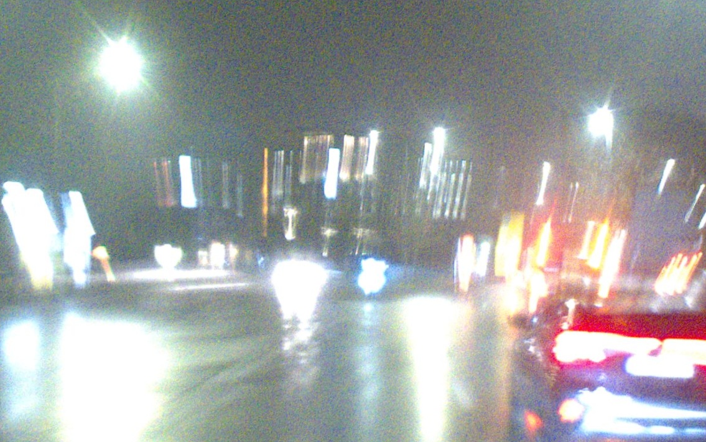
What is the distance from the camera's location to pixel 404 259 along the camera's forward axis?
55.9 meters

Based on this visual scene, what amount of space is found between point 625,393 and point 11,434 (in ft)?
18.4

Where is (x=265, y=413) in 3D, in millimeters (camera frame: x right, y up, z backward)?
(-978, -2041, -11154)

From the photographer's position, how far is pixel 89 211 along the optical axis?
1819 inches

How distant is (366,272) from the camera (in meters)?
55.9

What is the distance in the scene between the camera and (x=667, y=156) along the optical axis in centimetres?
3228

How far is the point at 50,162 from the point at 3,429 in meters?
25.5

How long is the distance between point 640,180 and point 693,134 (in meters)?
11.8

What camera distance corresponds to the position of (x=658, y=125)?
32.4 m

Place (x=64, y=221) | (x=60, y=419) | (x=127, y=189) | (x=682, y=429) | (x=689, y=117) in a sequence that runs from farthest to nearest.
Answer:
(x=127, y=189) > (x=64, y=221) > (x=689, y=117) > (x=60, y=419) > (x=682, y=429)

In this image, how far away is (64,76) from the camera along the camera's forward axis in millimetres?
39422

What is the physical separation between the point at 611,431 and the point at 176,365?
10390mm

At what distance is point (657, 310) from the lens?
748cm

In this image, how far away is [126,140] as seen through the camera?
46.6 meters

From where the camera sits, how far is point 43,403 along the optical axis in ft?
37.6

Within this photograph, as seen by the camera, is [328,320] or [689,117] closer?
[689,117]

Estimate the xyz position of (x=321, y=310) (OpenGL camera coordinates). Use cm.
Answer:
(-173, -478, -5627)

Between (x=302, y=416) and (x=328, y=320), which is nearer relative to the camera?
(x=302, y=416)

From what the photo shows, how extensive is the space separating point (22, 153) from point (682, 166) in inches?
847

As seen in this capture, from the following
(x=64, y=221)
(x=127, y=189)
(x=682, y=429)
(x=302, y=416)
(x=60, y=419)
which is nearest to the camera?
(x=682, y=429)

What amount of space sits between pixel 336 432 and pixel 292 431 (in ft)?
1.62

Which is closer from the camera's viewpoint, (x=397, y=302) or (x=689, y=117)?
(x=689, y=117)

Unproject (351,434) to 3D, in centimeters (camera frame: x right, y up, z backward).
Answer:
(-1, -203, -993)
